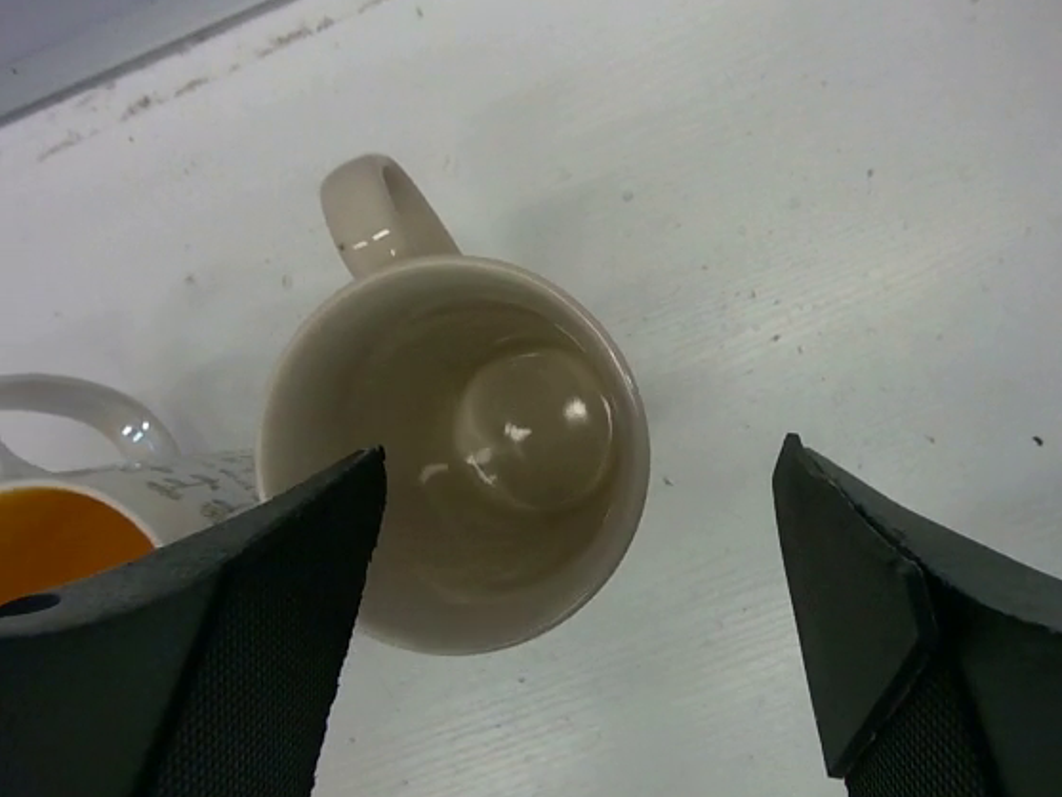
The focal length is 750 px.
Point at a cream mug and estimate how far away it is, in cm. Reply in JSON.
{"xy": [456, 498], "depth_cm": 27.3}
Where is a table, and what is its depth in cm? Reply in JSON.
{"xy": [952, 193], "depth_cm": 30.1}
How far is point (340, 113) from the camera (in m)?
0.318
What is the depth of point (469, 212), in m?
0.313
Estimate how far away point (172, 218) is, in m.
0.321
